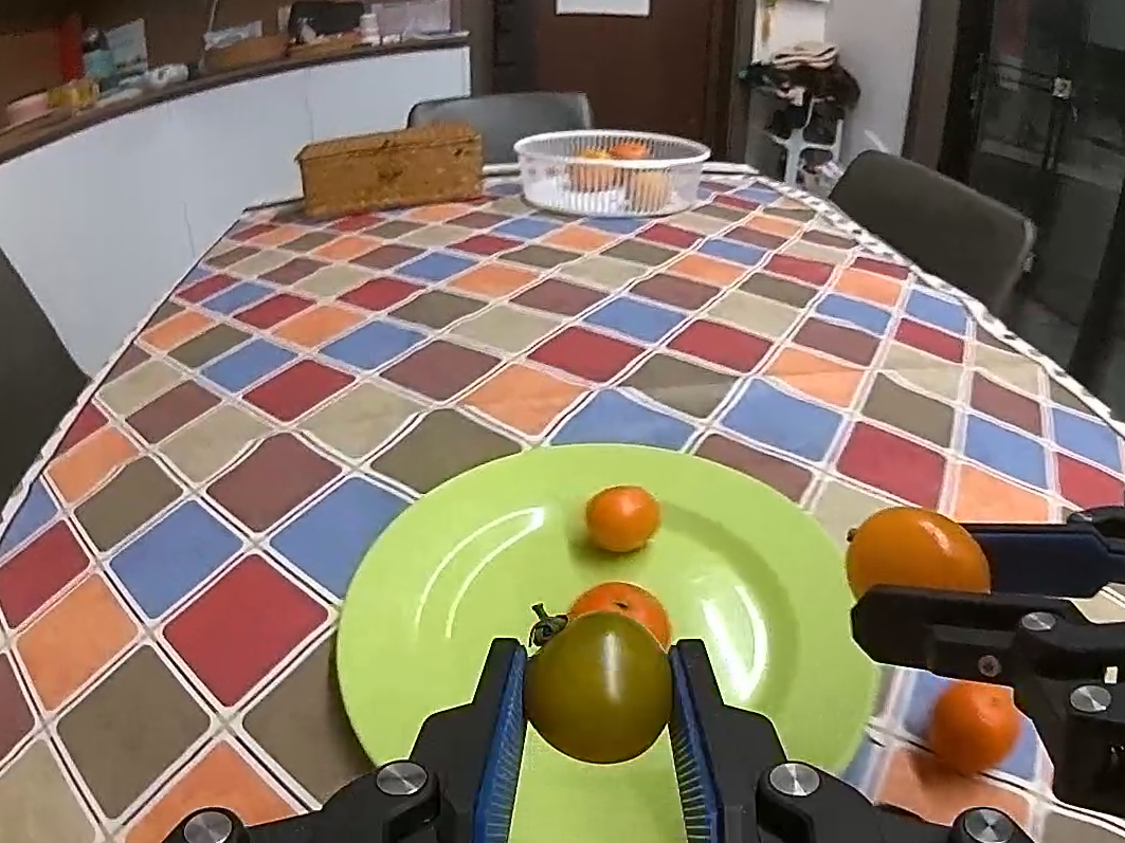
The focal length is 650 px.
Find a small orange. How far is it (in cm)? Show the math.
Location: (623, 515)
Endpoints: (585, 519), (659, 519)
Apparent span = 659 - 585 = 74 px
Actual span ≈ 3.4 cm
Depth = focal length × actual span / apparent span = 650 × 3.4 / 74 = 29.9 cm
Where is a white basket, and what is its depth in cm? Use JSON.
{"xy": [564, 181], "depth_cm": 72.9}
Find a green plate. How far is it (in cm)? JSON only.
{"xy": [747, 573], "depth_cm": 29.3}
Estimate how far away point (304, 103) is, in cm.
145.9
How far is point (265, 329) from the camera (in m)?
0.510
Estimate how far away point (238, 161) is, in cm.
150.0
